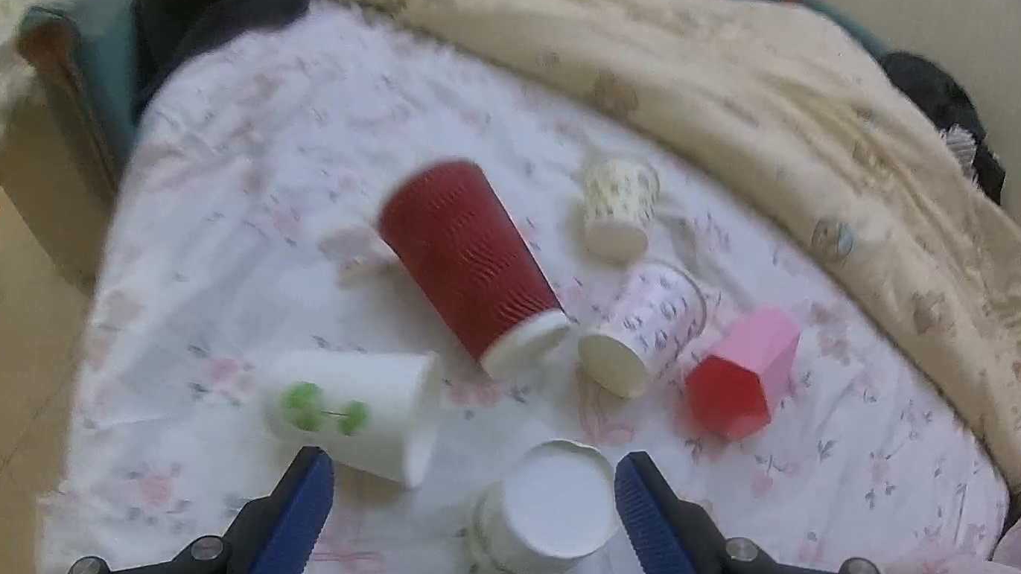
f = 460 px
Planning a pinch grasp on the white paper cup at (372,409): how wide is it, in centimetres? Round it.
That'd be about 6 centimetres.
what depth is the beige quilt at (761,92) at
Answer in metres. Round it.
Around 0.47 metres.
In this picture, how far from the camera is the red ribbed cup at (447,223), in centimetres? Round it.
27 centimetres.
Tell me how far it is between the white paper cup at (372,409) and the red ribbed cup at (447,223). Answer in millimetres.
About 125 millimetres.
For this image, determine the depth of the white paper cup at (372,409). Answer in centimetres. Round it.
20 centimetres, roughly.
